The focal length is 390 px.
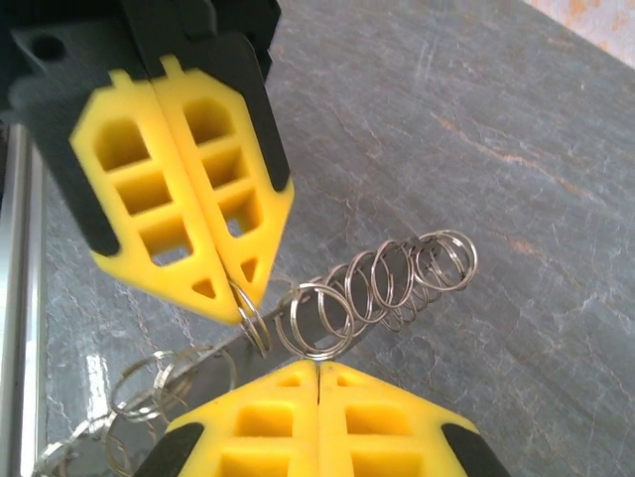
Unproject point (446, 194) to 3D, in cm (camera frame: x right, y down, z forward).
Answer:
(11.5, -3.8, 35.5)

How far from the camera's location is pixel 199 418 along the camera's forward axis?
65 millimetres

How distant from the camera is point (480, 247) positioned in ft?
1.048

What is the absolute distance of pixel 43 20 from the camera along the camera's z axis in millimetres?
83

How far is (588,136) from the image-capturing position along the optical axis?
16.38 inches

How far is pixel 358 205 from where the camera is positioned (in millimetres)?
342

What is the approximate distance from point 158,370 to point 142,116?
206 millimetres

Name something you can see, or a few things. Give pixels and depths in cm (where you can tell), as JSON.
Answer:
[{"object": "keyring", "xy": [397, 270]}, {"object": "grey tabletop", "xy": [516, 149], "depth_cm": 39.8}]

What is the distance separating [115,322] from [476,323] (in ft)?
0.835

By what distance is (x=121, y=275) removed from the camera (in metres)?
0.089

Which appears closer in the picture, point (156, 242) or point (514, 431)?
point (156, 242)

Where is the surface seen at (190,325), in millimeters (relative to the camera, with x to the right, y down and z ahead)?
(-91, 62, 268)

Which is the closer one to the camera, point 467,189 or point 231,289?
point 231,289

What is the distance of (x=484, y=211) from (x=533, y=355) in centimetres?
13.0

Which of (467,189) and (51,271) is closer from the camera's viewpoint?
(51,271)

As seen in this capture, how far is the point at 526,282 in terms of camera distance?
0.985 ft

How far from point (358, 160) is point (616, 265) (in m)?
0.236

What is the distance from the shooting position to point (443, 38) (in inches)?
21.20
